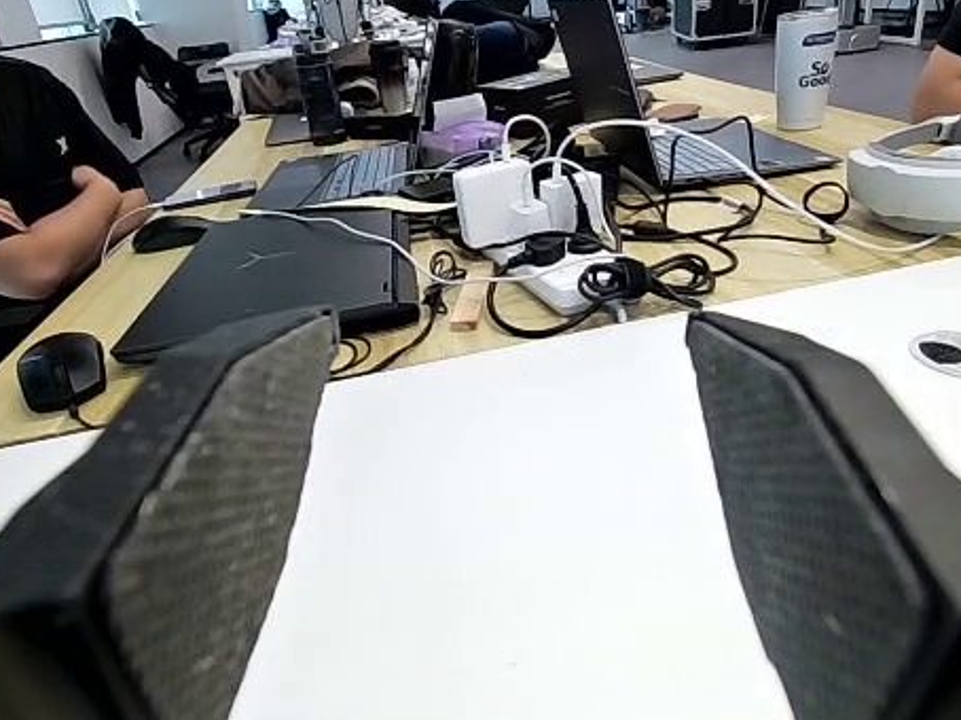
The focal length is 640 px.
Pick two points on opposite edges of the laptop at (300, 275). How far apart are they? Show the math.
Physical span: about 26.9 cm
Edge pixels: (158, 295), (406, 262)
Span in the image = sqrt((406 - 158)^2 + (295 - 262)^2) = 250 px
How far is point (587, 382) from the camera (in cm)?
46.5
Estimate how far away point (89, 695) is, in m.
0.054
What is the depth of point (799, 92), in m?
0.992
